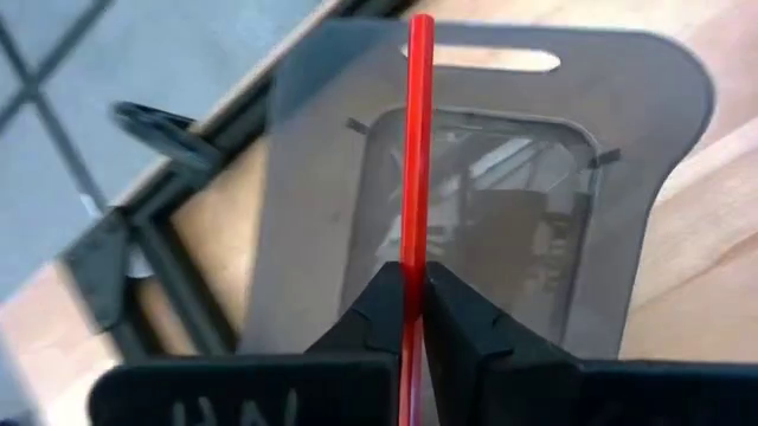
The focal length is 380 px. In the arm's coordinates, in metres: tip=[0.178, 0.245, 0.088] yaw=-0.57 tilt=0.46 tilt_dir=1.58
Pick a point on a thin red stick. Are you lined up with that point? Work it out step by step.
Thin red stick: pixel (416, 141)
Where the gripper would land: (451, 258)
Error right in the image ~ 0.004 m
Error up in the image ~ 0.037 m
Image right, in the arm's axes = (cos(yaw), sin(yaw)) = (cos(-0.57), sin(-0.57)) = (0.842, -0.540)
Image up, in the arm's axes = (-sin(yaw), cos(yaw)) = (0.540, 0.842)
Move = error right * image right + error up * image up = 0.004 * (0.842, -0.540) + 0.037 * (0.540, 0.842) = (0.023, 0.029) m
Goal = tip + move = (0.178, 0.245) + (0.023, 0.029) = (0.201, 0.274) m
Distance to move = sqrt(0.023**2 + 0.029**2) = 0.037 m
Lined up (within 0.02 m)? 0.037 >= 0.02, so no
